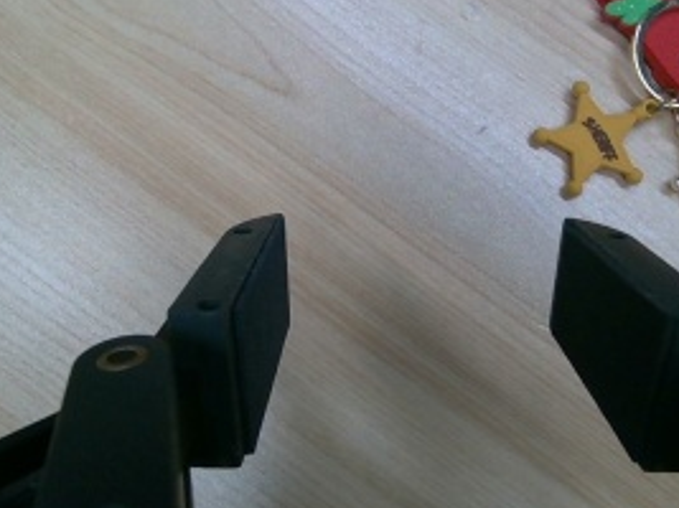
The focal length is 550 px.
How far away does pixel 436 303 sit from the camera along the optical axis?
0.449ft

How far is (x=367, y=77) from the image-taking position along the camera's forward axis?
5.64 inches

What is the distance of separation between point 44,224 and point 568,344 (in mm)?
123

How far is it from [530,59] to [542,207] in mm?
40

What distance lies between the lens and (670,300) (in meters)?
0.071

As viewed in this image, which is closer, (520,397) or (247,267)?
(247,267)

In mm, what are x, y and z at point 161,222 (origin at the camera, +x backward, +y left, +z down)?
(-140, 44, -8)

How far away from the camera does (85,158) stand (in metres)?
0.141

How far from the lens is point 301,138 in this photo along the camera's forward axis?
5.57 inches

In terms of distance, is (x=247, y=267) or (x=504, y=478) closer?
(x=247, y=267)

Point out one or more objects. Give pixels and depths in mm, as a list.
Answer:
- yellow star charm (598, 135): 137 mm

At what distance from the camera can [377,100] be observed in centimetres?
14.3

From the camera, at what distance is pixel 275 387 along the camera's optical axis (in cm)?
13.5

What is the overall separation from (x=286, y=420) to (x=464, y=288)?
0.177ft

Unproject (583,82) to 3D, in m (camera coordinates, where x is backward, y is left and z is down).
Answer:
(-0.139, -0.064, -0.045)

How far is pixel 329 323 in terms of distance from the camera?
137mm

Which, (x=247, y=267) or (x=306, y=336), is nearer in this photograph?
(x=247, y=267)
